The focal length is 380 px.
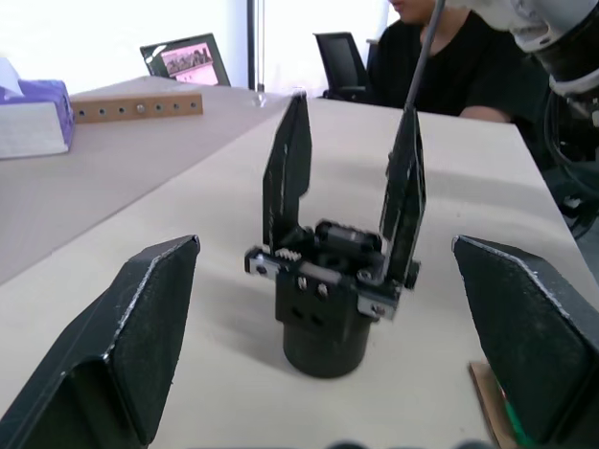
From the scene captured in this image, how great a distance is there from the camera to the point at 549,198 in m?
0.40

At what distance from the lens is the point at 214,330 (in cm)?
22.5

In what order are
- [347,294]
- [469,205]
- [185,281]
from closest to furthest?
[185,281], [347,294], [469,205]

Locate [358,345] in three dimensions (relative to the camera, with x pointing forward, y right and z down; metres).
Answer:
(0.193, 0.030, 0.061)

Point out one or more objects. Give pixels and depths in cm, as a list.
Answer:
- tissue box [28, 118]: 40.5 cm

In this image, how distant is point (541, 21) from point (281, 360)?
0.923 ft

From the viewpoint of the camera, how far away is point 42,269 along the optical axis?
27.2cm

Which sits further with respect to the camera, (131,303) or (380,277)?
(380,277)

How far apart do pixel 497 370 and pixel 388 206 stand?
8.0 cm

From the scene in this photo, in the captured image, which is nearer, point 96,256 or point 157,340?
point 157,340

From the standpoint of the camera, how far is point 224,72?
3.823 feet

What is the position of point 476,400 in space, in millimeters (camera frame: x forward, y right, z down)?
(192, 90, 90)

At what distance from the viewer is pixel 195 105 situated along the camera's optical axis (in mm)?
599

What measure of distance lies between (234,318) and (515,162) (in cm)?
43.0

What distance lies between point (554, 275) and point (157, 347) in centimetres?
7.7

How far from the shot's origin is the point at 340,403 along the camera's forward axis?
188 mm

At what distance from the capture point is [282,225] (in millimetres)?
181

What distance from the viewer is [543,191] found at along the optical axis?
1.350 ft
